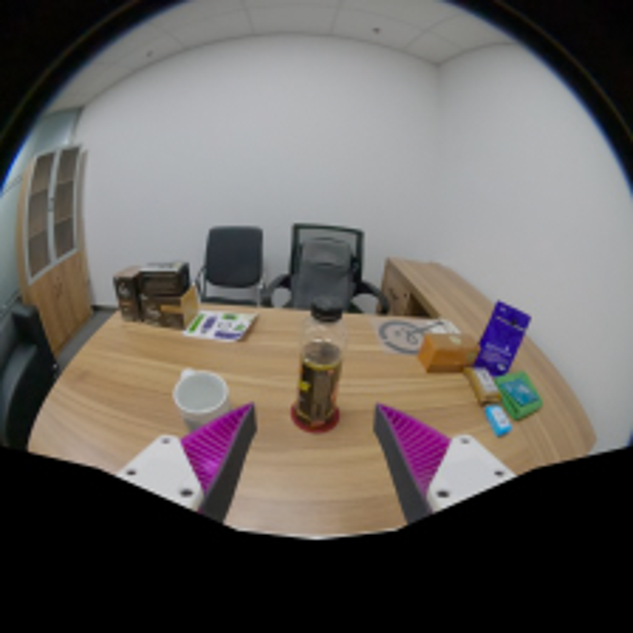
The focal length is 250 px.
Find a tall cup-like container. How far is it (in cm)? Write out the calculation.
Position in the image: (323, 334)
Opposite edges: (300, 362), (339, 366)
Apparent size = sqrt((339 - 300)^2 + (366 - 362)^2) = 39 px
Actual size ≈ 5.4 cm
Distance from the camera = focal length * actual size / apparent size = 250 * 5.4 / 39 = 34.6 cm
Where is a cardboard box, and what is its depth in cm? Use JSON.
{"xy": [439, 351], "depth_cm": 52.4}
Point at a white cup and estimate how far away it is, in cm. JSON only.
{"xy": [202, 399], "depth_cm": 37.9}
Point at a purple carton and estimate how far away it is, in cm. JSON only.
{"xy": [498, 343], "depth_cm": 53.5}
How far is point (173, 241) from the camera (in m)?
1.617
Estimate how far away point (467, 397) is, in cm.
48.4
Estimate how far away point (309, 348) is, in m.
0.326
